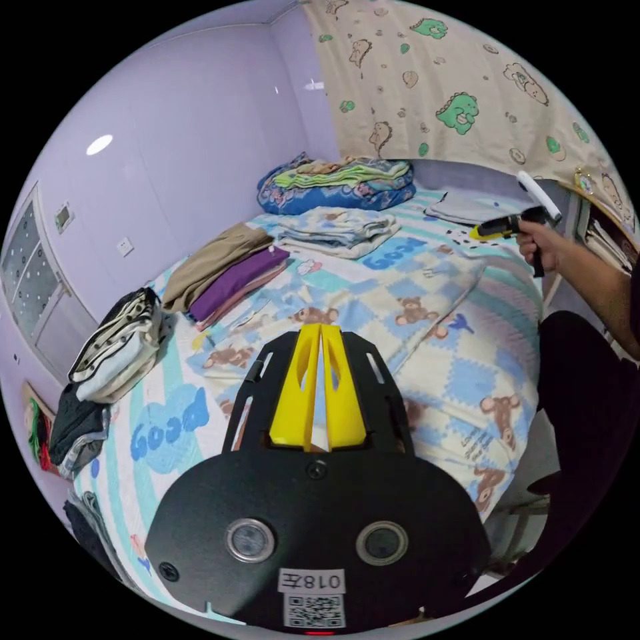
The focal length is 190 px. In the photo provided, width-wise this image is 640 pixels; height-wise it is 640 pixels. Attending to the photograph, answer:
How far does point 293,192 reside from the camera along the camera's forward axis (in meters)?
0.841

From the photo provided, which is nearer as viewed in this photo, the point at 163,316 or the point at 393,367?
the point at 393,367

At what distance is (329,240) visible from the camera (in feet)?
1.566

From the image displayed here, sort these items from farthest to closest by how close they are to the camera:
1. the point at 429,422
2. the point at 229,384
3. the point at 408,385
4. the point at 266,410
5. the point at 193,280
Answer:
the point at 193,280, the point at 229,384, the point at 408,385, the point at 429,422, the point at 266,410

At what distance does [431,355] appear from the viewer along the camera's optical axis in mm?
206

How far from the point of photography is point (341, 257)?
1.466 feet

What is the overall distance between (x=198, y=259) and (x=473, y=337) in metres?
0.565

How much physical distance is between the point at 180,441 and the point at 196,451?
0.042 metres

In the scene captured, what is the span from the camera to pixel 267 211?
3.438ft

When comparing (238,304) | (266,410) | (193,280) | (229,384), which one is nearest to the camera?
(266,410)

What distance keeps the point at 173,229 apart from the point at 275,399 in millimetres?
1286

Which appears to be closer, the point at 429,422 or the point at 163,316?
the point at 429,422

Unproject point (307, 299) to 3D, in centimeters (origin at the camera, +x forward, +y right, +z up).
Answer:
(33.3, -2.9, 4.8)

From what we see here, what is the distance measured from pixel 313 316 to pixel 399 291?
152mm

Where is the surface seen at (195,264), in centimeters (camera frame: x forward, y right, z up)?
(36.7, -30.2, 14.6)

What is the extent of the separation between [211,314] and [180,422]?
22.3cm

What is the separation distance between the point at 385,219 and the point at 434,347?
0.405 metres

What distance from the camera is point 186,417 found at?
0.227 meters

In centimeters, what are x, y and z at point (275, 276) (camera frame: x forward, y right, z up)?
(45.4, -12.2, 12.6)

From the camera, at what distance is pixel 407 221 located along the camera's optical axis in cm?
56.4

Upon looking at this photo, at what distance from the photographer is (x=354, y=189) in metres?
0.600

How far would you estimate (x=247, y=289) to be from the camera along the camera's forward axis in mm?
409

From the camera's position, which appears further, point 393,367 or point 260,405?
point 393,367
